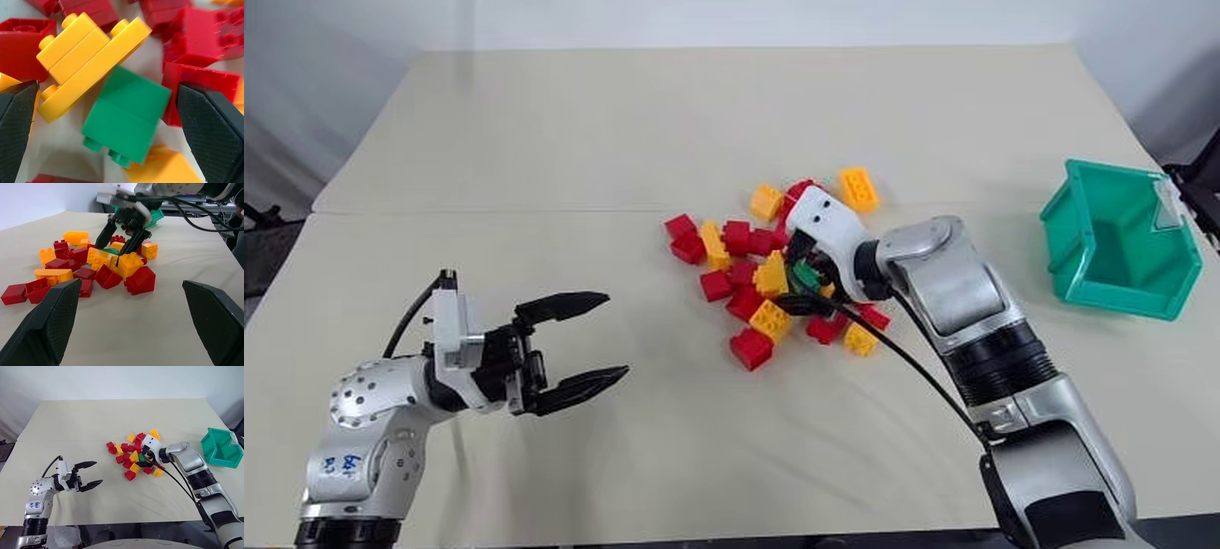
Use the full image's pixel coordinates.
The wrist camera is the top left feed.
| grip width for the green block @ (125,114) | 3.2 cm |
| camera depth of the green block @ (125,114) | 9.3 cm |
